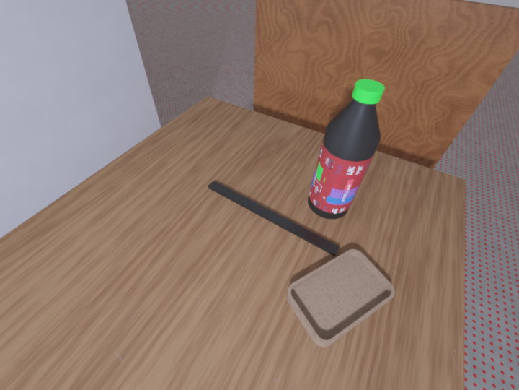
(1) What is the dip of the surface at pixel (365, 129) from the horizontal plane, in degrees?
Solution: 63
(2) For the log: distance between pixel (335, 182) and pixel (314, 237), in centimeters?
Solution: 8
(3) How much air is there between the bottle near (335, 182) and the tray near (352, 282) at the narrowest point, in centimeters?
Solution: 6
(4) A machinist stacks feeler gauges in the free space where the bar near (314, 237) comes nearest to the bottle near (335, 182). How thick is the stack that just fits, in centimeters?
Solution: 4
